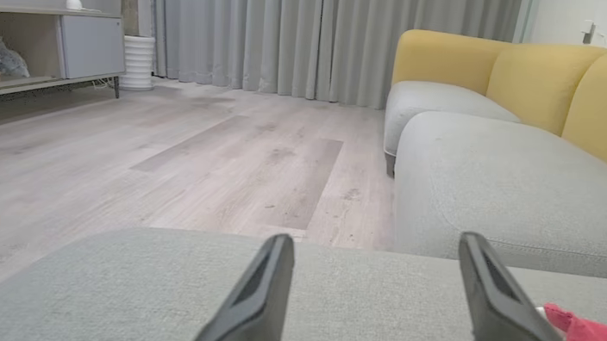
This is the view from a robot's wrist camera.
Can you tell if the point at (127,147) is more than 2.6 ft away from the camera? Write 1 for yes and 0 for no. 1
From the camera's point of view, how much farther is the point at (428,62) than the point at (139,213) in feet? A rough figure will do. 5 ft.
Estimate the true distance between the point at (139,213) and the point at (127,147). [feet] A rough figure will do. 2 ft.
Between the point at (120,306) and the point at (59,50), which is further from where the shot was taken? The point at (59,50).
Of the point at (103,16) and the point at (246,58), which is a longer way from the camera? The point at (246,58).
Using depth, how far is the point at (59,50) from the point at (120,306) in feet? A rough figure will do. 8 ft.
